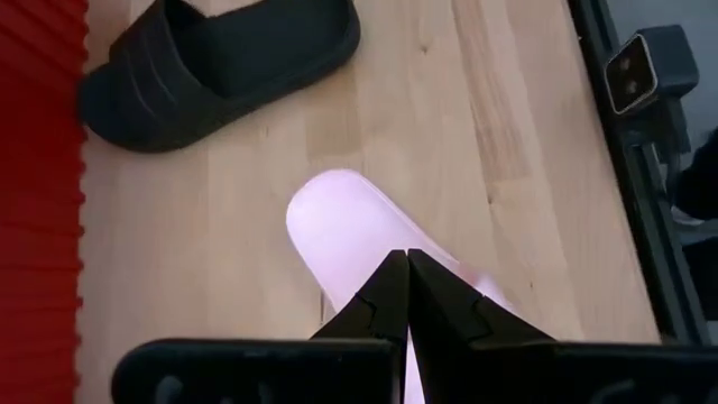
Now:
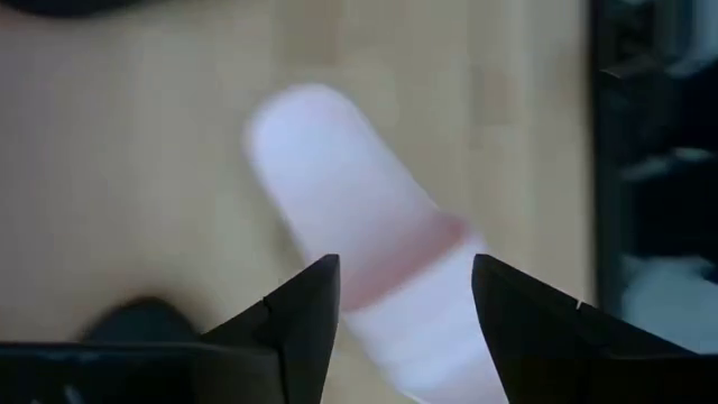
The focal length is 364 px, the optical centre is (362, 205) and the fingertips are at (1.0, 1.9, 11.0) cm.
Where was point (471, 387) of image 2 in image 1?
out of view
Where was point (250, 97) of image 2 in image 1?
[290, 185]
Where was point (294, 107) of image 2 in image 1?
[319, 187]
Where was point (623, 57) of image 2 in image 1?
[631, 98]
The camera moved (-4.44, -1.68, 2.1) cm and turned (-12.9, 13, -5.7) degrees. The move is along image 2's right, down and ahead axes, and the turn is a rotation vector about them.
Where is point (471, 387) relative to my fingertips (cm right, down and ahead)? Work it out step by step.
Match in image 1: out of view, so can't triangulate
Depth: about 25.5 cm
Right of the camera: about 7.7 cm
Down from the camera: about 12.9 cm
From the fingertips = (right, down, depth) - fingertips = (7.7, 12.9, 25.5) - (1.0, 1.9, 11.0) = (6.7, 11.0, 14.5) cm
Would closing now pinch that exact spot? no
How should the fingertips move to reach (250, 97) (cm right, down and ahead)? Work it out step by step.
Match in image 1: (290, 185)
Lens distortion: small
With the camera's turn undone = (290, 185) rotated by (12.9, -13, 5.7) degrees = (200, 83)
Parallax in x = 200 - 250 = -50 px
Pixels from centre = 200 - 362 = -162 px
Depth = (focal length * move right - pixels from centre * move ahead) / parallax = (364 * (-4.44) - (-162) * 2.1) / (-50) = (-1616.16 - (-340.2)) / (-50) = -1275.96 / (-50) = 25.5 cm
Right of the camera = (x - centre x) * depth / focal length = (250 - 362) * 25.5 / 364 = -7.8 cm
Down from the camera = (y - centre y) * depth / focal length = (97 - 205) * 25.5 / 364 = -7.6 cm
From the fingertips = (right, down, depth) - fingertips = (-7.8, -7.6, 25.5) - (1.0, 1.9, 11.0) = (-8.8, -9.5, 14.5) cm
Would closing now pinch that exact spot? no
